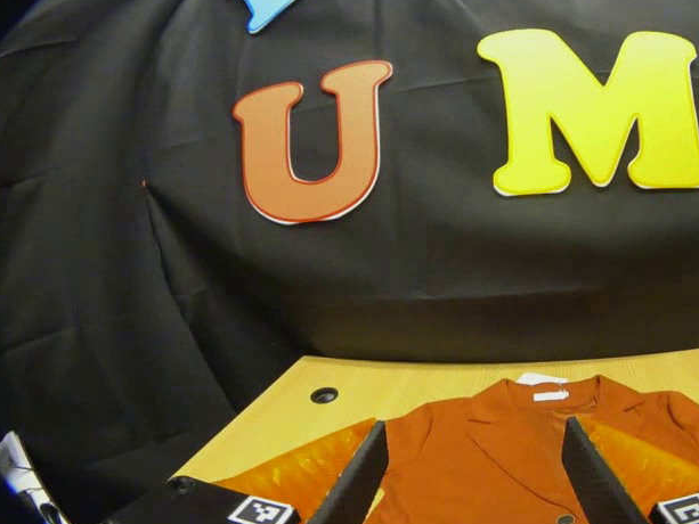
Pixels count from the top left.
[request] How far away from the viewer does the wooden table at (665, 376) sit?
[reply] 397 mm.
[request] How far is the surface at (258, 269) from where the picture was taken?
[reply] 712 mm.
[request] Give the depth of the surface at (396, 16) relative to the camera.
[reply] 497 mm.
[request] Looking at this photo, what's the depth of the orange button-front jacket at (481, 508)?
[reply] 300 mm.
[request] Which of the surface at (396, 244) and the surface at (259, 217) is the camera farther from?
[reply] The surface at (259, 217).
